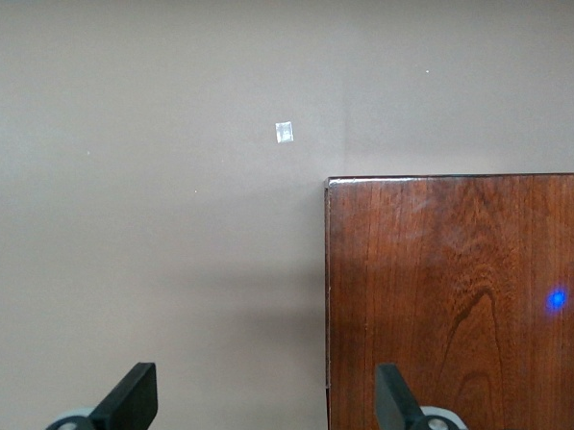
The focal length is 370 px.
The lateral shift required before the jaws line up with the box @ x=461, y=308 is 7.2 inches to the right.
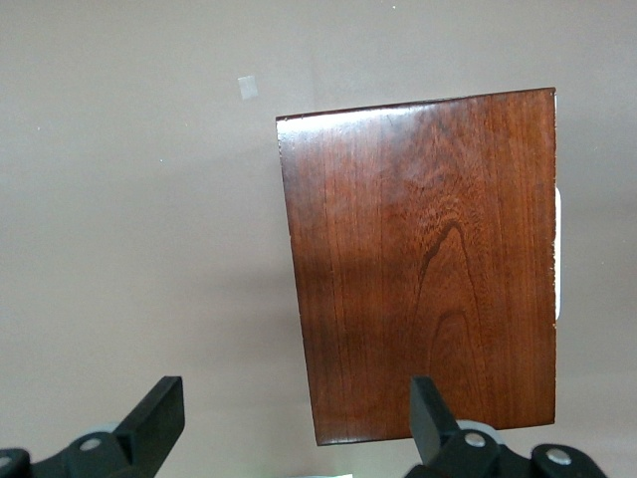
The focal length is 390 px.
The lateral shift required before the jaws line up with the handle @ x=557, y=249 is 9.4 inches to the right.
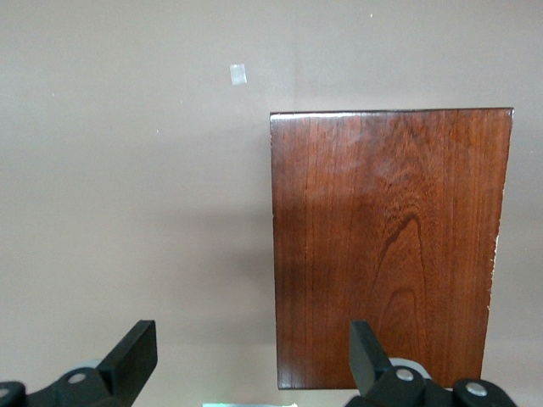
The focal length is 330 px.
The lateral shift required before the jaws line up with the wooden box @ x=389, y=246 is 5.6 inches to the right.
